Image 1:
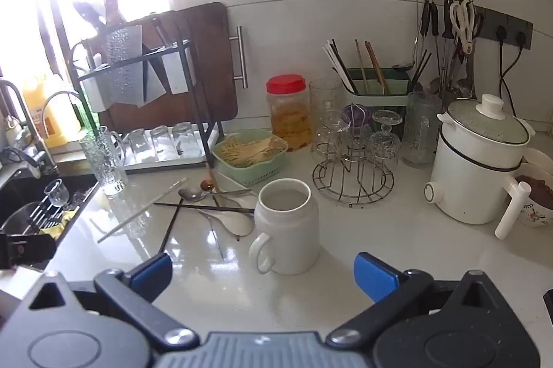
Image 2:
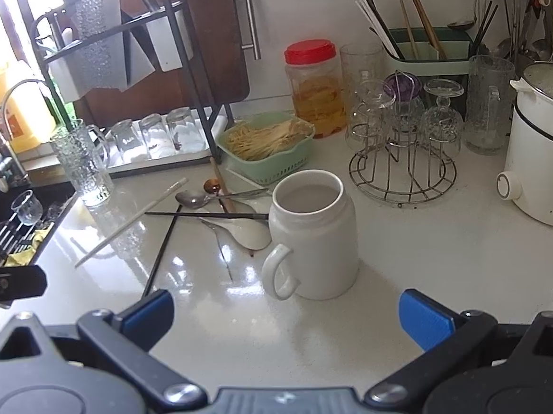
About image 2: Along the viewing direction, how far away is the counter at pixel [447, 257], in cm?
40.2

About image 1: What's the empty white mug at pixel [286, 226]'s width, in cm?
8.9

